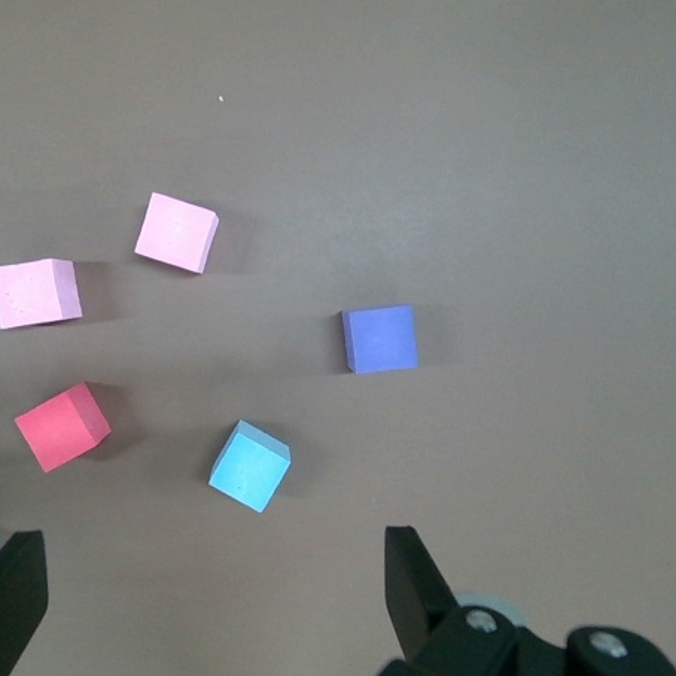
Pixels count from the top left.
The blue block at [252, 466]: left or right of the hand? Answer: right
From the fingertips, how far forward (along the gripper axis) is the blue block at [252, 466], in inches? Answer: 15.1
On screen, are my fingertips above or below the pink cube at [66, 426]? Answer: below
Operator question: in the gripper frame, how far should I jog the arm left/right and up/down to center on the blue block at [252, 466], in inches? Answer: right: 0.5, then down: 4.7
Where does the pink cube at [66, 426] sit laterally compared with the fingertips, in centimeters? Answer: left: 16.8
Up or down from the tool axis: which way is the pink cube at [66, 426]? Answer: down
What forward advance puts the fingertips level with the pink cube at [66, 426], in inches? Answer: 15.4
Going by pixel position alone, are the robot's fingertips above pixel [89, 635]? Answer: yes
